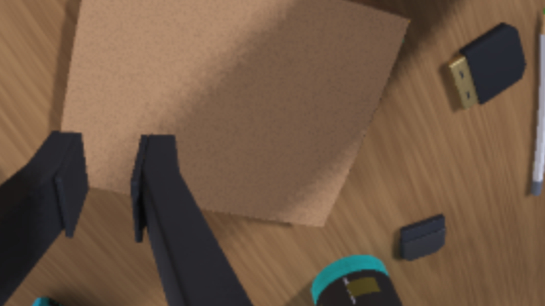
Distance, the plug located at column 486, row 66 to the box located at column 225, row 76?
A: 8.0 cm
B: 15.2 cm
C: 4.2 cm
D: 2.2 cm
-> B
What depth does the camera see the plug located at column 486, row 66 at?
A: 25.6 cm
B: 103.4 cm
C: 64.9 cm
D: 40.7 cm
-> A
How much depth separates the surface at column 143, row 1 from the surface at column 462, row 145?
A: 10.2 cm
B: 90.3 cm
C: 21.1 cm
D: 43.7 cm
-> A
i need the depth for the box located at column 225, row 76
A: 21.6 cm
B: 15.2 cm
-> A
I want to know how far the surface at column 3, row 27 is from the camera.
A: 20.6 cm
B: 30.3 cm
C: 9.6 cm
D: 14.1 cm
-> A
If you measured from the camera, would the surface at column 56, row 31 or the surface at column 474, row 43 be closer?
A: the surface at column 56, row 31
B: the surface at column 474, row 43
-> A
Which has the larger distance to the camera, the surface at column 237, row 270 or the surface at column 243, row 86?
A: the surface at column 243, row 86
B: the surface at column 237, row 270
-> B
